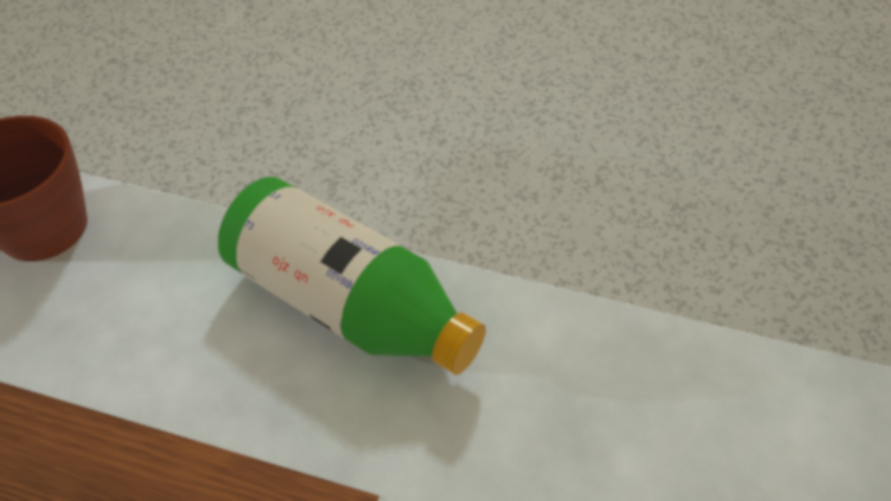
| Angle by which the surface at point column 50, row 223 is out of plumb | 11° |
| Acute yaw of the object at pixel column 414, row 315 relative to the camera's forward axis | 52° |
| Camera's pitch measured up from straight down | 39° |
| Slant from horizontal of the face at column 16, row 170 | 78° |
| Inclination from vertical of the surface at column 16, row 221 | 9° |
